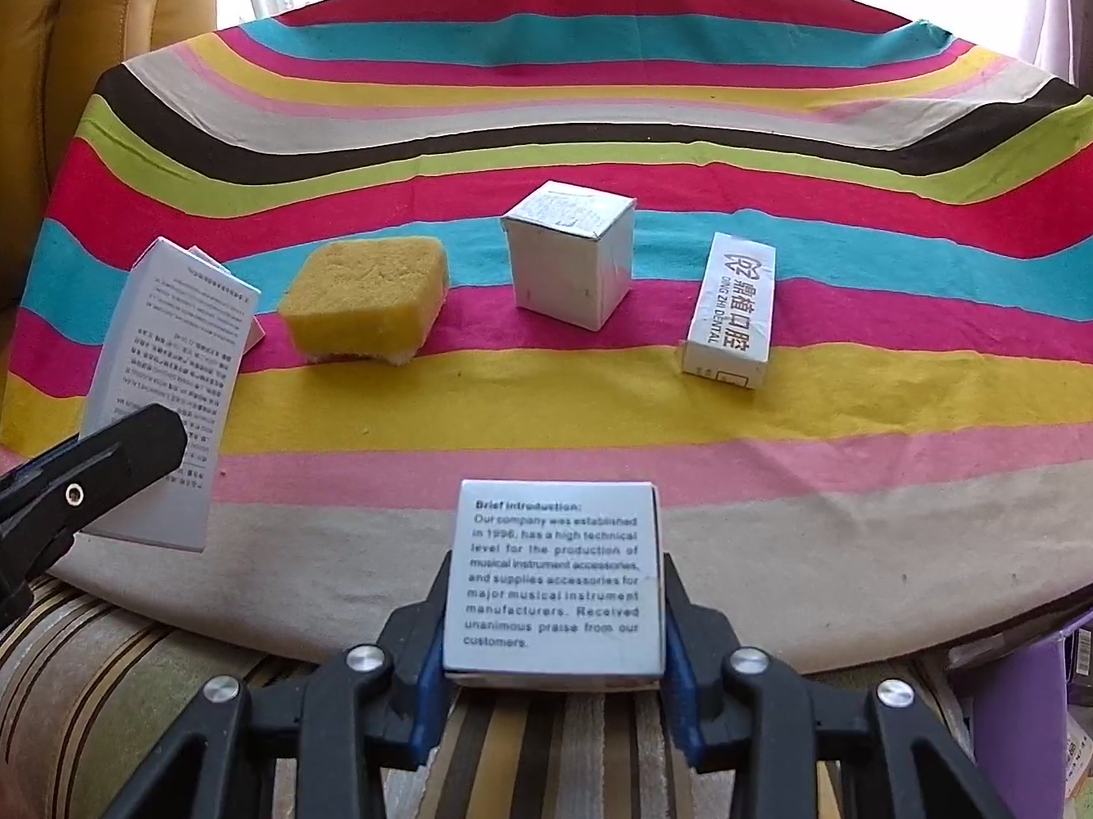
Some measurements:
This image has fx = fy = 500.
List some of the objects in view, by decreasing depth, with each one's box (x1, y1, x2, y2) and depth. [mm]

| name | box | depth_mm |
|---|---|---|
| yellow sponge | [278, 237, 448, 364] | 173 |
| white toothpaste box | [681, 233, 775, 388] | 168 |
| white toothpaste box | [80, 238, 260, 552] | 101 |

